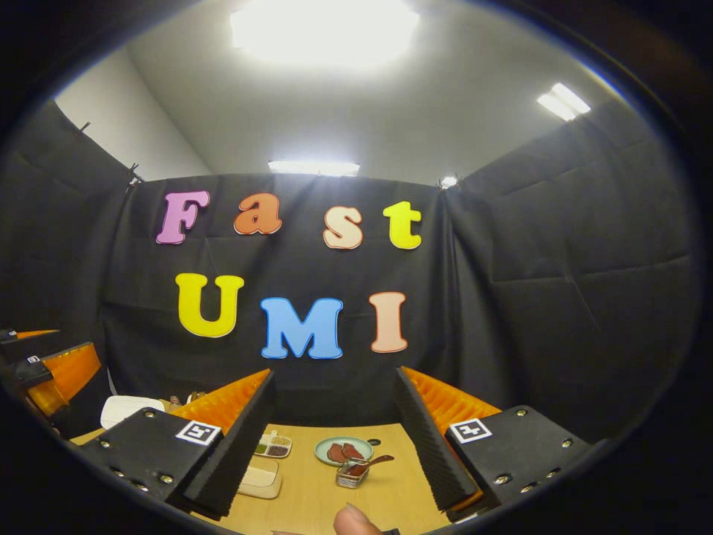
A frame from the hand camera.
the spot at (x=397, y=155)-the spot at (x=290, y=279) closer to camera:
The spot at (x=290, y=279)
closest between the spot at (x=355, y=296) and the spot at (x=475, y=146):
The spot at (x=355, y=296)
the spot at (x=345, y=140) z distance from camera:
2.63 meters
the spot at (x=372, y=144) distance from viewpoint:
2.71 meters
the spot at (x=371, y=425) z-depth:
0.88 meters
